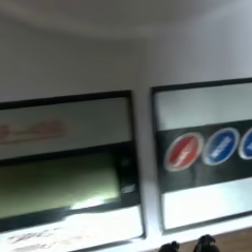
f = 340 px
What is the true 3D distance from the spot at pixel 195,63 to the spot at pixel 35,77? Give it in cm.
5 centimeters
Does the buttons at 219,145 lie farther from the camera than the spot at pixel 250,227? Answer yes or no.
no
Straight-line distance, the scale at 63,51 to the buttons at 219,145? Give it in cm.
6 centimeters
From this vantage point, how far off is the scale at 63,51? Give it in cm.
11 centimeters
